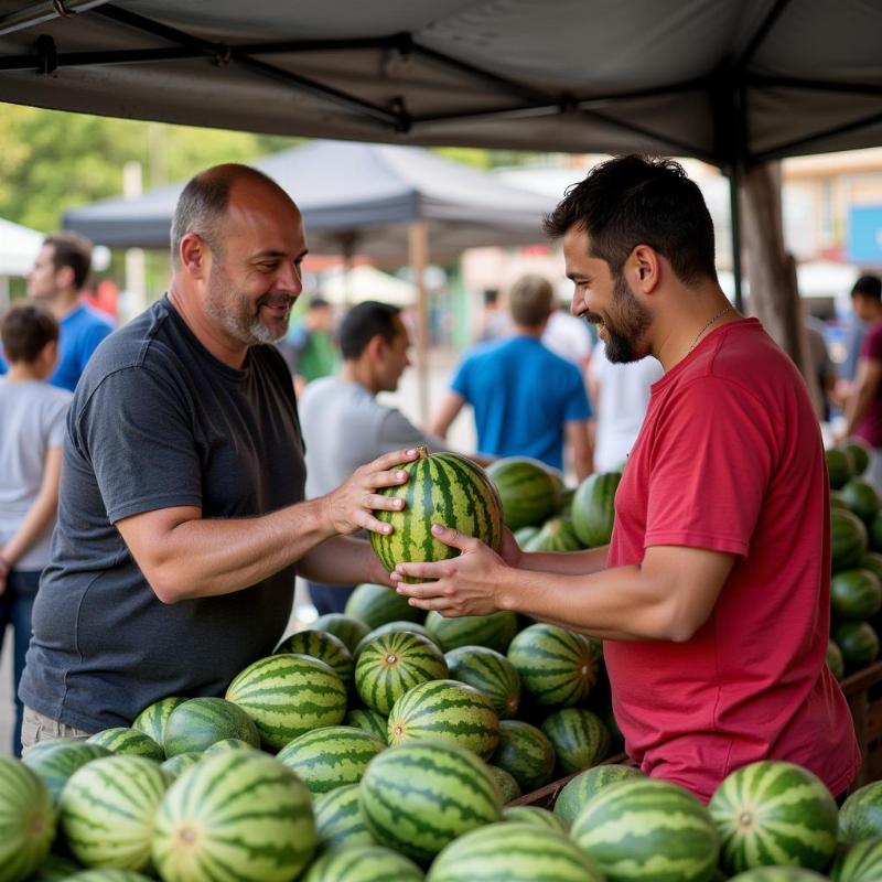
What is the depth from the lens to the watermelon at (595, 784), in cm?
249.0
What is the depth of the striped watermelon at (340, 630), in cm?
368.9
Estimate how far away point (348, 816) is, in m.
2.084
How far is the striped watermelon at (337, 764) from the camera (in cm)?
253.3
